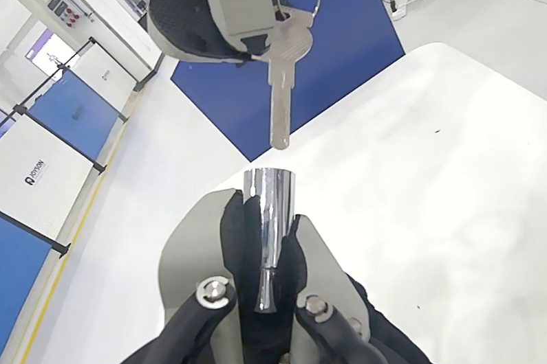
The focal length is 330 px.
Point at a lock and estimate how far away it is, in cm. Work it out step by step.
Position in the image: (268, 218)
Edges: (268, 168), (268, 312)
Size in pixels = 312 - 168 = 144 px
Physical size ≈ 5.0 cm
Depth = focal length × physical size / size in pixels = 330 × 5.0 / 144 = 11.5 cm
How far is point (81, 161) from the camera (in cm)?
424.6
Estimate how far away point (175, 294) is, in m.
0.093
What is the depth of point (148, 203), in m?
2.655
